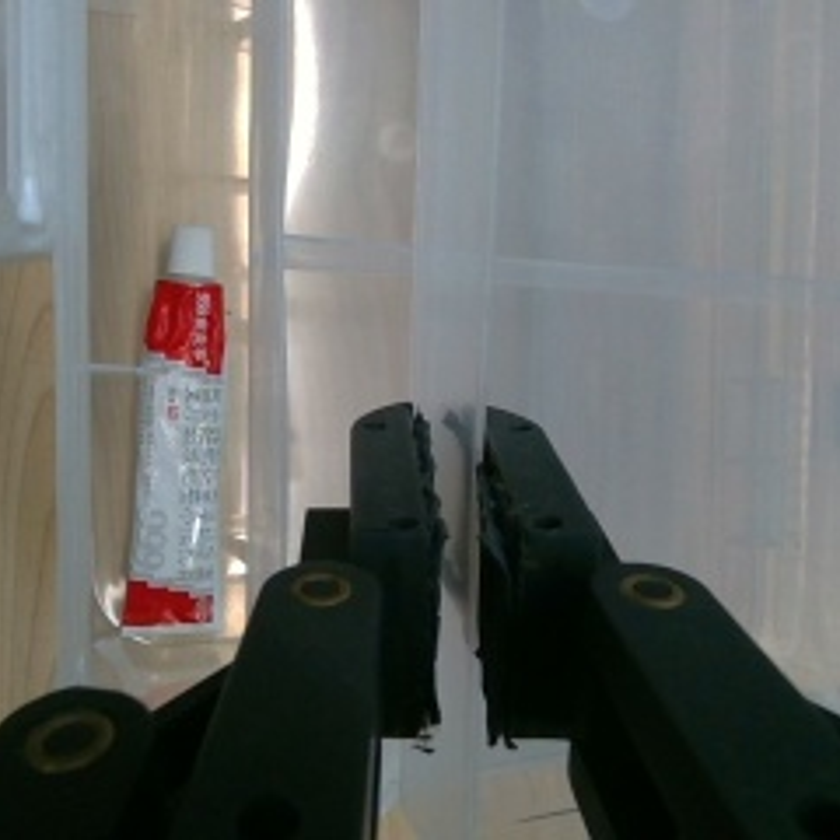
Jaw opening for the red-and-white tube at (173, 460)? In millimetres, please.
About 26 mm
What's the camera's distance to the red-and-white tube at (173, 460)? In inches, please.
About 9.5 in
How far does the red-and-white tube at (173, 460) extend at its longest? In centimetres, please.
About 12.9 cm
